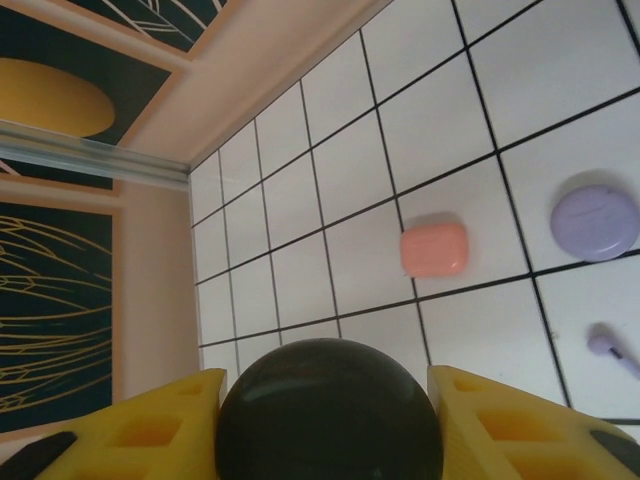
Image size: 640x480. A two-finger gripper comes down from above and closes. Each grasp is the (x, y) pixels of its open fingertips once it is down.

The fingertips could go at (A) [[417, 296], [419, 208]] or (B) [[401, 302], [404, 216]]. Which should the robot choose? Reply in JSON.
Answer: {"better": "A", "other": "slips"}

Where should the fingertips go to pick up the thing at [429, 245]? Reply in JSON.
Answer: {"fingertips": [[434, 213], [439, 289]]}

